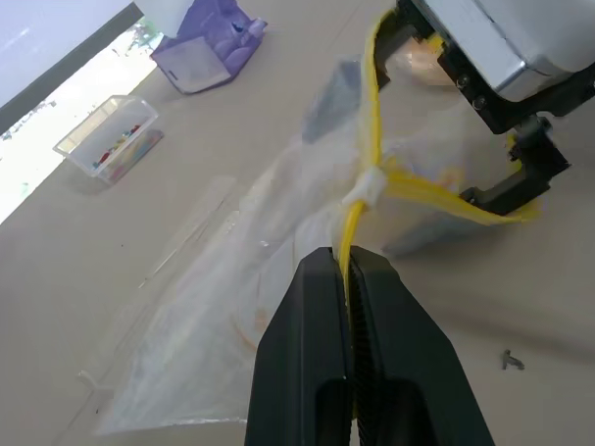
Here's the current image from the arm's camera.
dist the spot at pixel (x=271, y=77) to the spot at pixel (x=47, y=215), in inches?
Close to 11.9 in.
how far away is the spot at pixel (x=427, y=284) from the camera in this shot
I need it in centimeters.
Around 17.3 cm.
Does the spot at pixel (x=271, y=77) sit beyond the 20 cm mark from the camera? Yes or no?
yes
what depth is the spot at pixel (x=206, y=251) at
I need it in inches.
About 10.5 in.
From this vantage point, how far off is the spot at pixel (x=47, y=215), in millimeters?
About 449 mm from the camera.
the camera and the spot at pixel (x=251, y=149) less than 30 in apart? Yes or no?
yes
